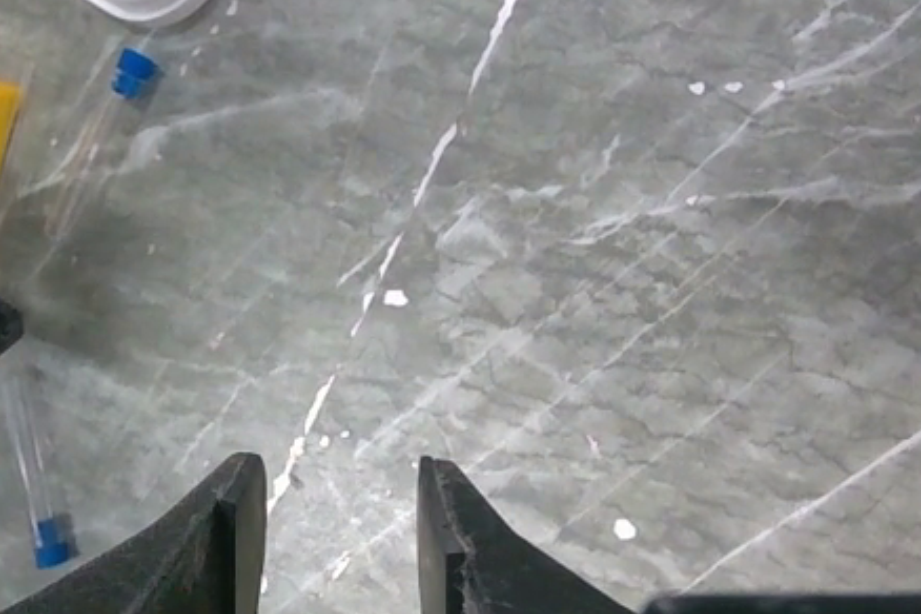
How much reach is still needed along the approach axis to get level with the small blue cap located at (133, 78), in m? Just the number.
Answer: 0.231
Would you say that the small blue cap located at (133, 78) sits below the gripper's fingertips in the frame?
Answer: no
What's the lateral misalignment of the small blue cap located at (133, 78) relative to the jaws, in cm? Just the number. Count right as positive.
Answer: -9.0
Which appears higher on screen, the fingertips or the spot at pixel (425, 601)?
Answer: the fingertips
